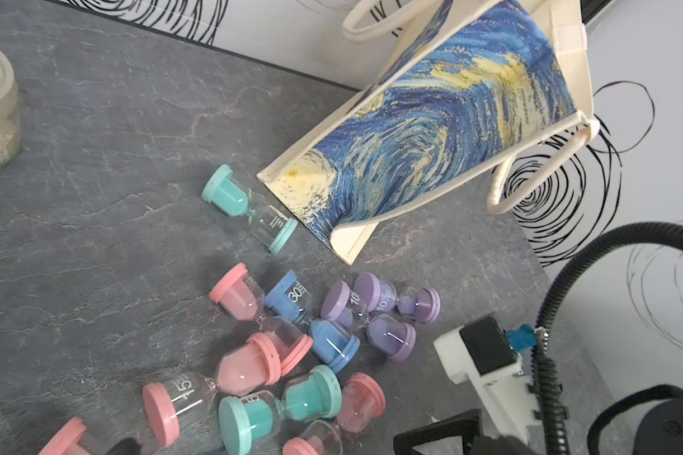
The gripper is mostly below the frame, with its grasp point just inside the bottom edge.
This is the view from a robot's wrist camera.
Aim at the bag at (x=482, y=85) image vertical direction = up
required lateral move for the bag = right
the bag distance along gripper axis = 30cm
